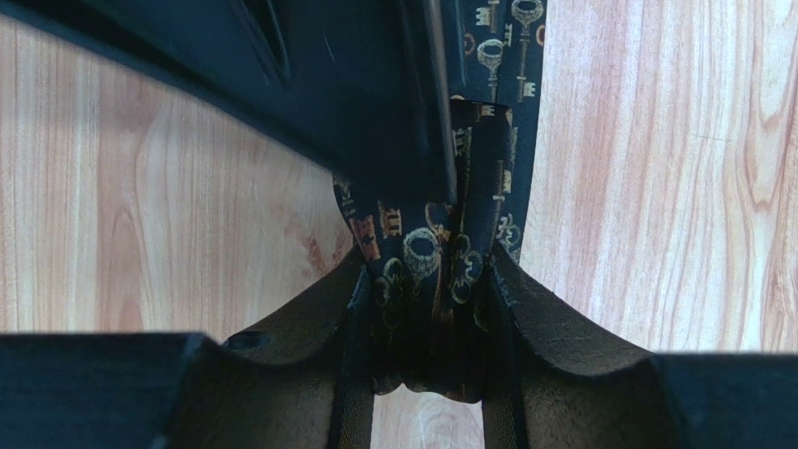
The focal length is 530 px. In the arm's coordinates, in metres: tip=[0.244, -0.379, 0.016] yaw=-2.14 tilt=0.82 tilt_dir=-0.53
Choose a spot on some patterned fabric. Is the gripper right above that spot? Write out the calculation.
Patterned fabric: at (425, 241)
Spot straight below the gripper: (431, 243)
Error right in the picture ≈ 0.000 m
Error up in the picture ≈ 0.007 m
Picture right, in the arm's axes = (cos(yaw), sin(yaw)) = (cos(-2.14), sin(-2.14)) = (-0.539, -0.842)
Picture up, in the arm's axes = (-sin(yaw), cos(yaw)) = (0.842, -0.539)
Move = error right × picture right + error up × picture up = 0.000 × (-0.539, -0.842) + 0.007 × (0.842, -0.539) = (0.006, -0.004) m
New position = tip + move = (0.244, -0.379) + (0.006, -0.004) = (0.250, -0.383) m
Distance to move = √(0.006² + (-0.004)²) = 0.007 m
Lined up (within 0.02 m)? 0.007 < 0.02, so yes
